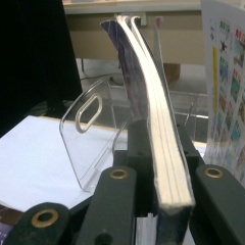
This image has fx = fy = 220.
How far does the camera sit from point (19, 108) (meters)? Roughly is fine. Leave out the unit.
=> 1.6
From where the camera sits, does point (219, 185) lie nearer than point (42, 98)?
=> Yes.
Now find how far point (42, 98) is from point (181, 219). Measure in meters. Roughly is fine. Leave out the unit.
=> 1.8
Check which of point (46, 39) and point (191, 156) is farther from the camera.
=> point (46, 39)
